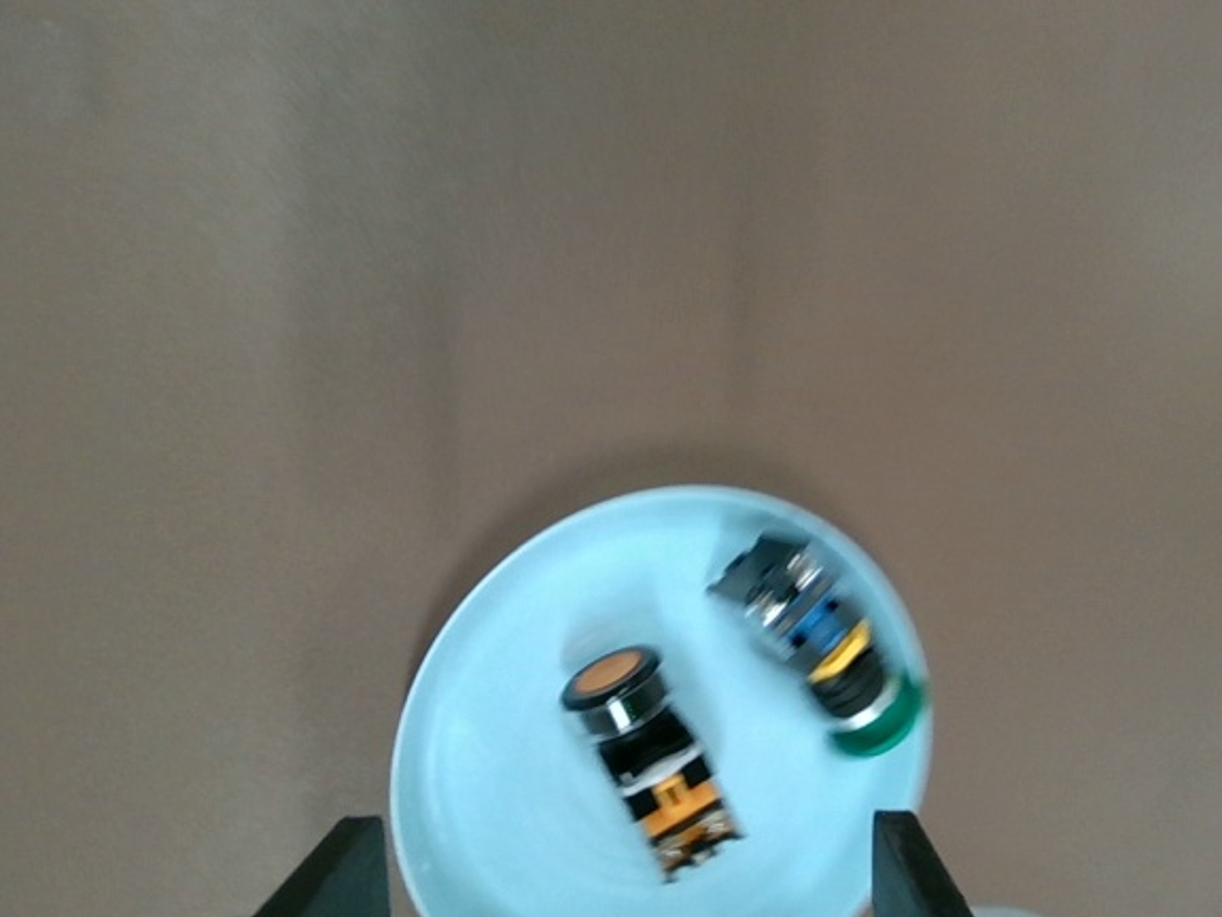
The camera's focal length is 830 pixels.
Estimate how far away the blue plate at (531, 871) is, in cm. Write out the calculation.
Physical size ≈ 18.3 cm
Edge pixels: (395, 752), (928, 752)
Size in the image = 928 - 395 = 533 px
Depth = focal length * physical size / size in the image = 830 * 18.3 / 533 = 28.5 cm
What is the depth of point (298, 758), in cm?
25.3
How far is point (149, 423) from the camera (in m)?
0.231
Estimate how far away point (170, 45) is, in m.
0.223
